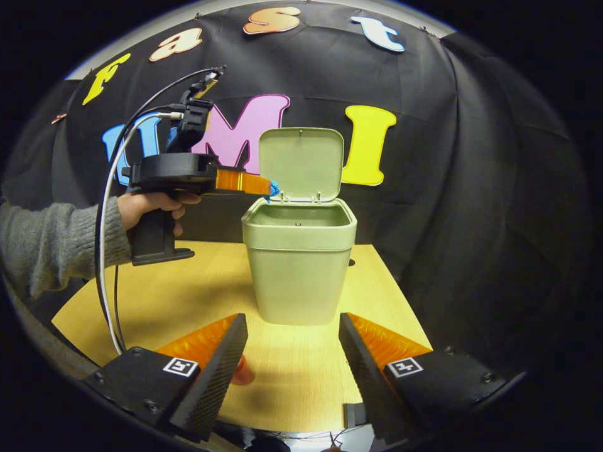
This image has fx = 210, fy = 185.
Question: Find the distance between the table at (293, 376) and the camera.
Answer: 26.1cm

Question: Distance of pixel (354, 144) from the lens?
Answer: 55.8cm

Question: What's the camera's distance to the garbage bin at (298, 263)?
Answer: 33.1cm

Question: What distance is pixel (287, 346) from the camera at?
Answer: 33.6cm

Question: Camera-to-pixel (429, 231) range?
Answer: 68.8cm

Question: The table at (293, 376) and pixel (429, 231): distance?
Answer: 72.4cm

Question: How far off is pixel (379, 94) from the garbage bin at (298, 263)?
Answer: 60.3cm

